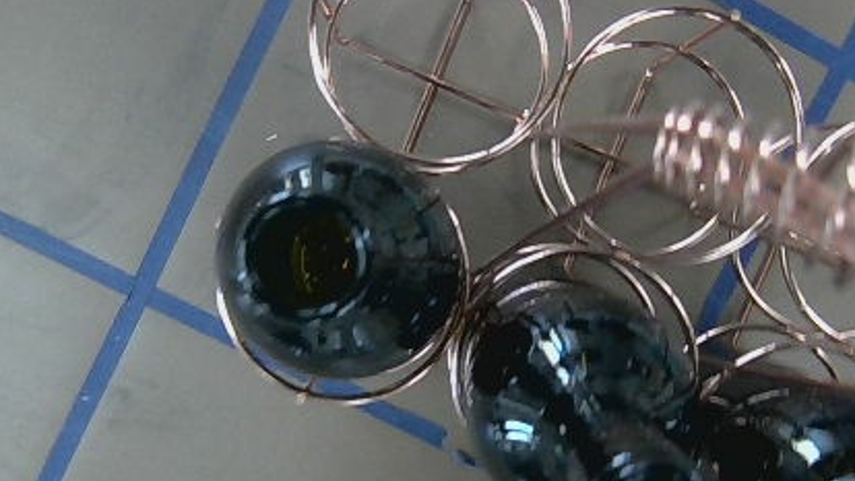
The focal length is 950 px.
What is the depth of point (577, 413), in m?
0.25
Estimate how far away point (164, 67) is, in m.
0.42
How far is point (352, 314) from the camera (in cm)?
26.6
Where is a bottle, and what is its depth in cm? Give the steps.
Location: (339, 259)
Opposite edges: (218, 250), (463, 270)
Size in the image = √((463 - 218)² + (270 - 250)²) = 246 px
Real size ≈ 7.1 cm
Depth = focal length × real size / size in the image = 950 × 7.1 / 246 = 27.4 cm
